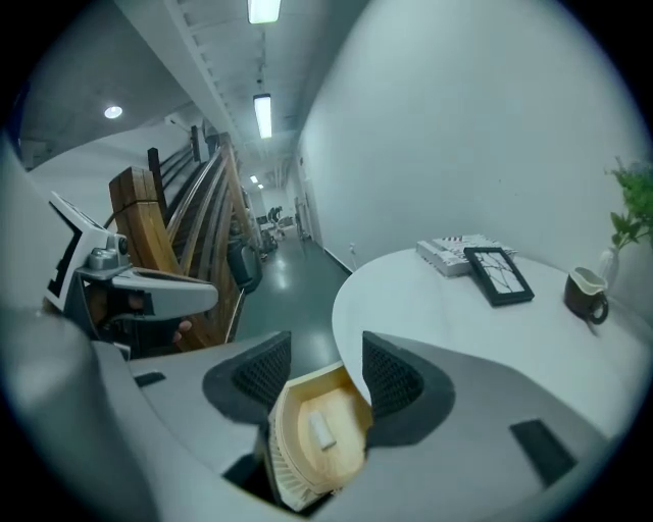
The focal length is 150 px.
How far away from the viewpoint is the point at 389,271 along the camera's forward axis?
38.0 cm

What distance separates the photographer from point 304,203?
332.7 centimetres

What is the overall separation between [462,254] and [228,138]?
2.921 meters

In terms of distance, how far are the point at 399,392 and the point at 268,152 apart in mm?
4060

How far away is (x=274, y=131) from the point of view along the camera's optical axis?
2.210 meters

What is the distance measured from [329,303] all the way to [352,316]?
4.071 feet

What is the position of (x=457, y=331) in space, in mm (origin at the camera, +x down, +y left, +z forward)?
(108, -196, 179)

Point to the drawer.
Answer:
(306, 454)

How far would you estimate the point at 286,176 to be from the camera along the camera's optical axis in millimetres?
3728

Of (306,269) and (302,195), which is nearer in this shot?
(306,269)

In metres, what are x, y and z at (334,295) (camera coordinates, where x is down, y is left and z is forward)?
(0.363, -0.068, 1.572)

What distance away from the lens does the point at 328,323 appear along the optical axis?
4.005ft

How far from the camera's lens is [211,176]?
1.350 m

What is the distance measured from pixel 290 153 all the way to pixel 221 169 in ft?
7.113

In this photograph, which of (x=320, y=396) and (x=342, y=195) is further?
(x=342, y=195)

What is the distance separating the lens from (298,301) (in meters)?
1.568

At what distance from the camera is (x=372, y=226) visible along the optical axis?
111.4 cm

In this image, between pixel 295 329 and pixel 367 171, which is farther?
pixel 295 329
